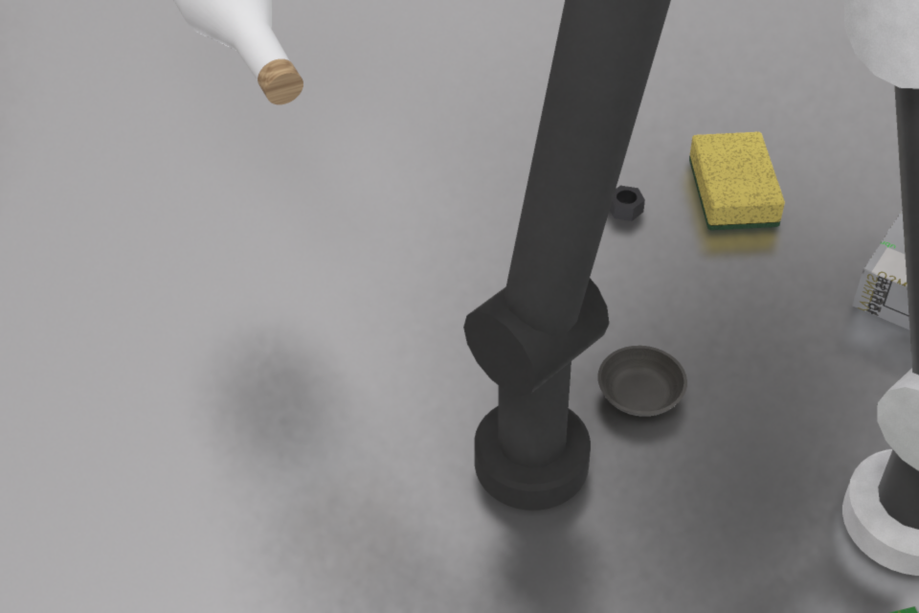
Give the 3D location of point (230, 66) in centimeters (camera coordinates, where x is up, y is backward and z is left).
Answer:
(27.8, -145.5, 26.6)

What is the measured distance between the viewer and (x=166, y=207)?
4.238ft

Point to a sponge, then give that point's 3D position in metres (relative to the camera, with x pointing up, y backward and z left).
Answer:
(735, 181), at (0.125, -1.250, -0.276)

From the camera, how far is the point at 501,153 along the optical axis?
4.391 ft

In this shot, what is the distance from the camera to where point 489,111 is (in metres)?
1.388

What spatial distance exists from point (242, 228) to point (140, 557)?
38.5 cm

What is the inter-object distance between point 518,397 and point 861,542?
0.979 feet

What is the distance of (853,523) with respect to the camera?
0.992m

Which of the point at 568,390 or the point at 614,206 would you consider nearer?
the point at 568,390

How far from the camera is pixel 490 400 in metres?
1.109

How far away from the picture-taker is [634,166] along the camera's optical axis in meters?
1.320

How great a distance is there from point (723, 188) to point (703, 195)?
2.7cm

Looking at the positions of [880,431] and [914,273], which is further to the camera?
[880,431]

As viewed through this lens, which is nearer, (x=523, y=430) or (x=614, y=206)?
(x=523, y=430)

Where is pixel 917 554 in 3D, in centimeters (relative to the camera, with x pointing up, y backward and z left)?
(-18.9, -95.8, -35.0)

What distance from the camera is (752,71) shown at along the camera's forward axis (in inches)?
56.19

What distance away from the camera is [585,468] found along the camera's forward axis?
102.7 cm

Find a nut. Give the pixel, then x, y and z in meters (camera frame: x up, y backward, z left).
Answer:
(627, 209), at (0.097, -1.252, -0.168)

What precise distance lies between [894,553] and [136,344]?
0.684 metres
